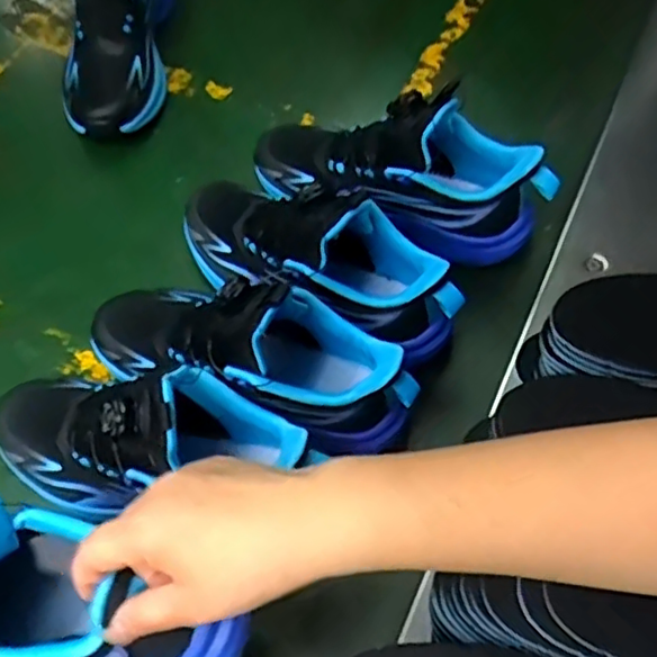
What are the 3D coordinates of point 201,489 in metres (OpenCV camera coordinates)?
(-0.053, 0.067, 0.290)

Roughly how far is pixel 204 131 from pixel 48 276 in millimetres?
210

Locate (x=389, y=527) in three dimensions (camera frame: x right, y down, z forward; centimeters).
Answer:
(2.4, 7.7, 27.1)

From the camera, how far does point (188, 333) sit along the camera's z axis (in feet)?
1.624

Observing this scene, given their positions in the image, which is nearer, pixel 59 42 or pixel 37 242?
pixel 37 242

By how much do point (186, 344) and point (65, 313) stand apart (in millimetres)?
169

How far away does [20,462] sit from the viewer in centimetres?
49.9

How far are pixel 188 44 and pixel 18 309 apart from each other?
1.181 ft

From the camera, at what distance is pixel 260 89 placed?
28.90 inches

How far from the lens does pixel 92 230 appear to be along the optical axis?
639 millimetres

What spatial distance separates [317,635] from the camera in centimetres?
46.3

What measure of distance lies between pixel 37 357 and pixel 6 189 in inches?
7.89

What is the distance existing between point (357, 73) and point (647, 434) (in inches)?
22.60

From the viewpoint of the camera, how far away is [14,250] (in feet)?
2.115

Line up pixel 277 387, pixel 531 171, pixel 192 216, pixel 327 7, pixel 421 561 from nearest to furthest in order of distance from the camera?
1. pixel 421 561
2. pixel 277 387
3. pixel 531 171
4. pixel 192 216
5. pixel 327 7

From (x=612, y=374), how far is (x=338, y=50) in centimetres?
48.4

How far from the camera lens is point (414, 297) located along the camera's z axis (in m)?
0.485

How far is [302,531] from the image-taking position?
0.910 ft

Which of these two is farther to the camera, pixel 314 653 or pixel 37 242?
pixel 37 242

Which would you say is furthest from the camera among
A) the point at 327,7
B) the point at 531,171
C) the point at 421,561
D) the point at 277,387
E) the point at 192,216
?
the point at 327,7

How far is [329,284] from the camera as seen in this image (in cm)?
49.5

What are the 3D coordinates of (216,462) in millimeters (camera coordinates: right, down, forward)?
(-51, 61, 316)

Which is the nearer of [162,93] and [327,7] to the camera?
[162,93]
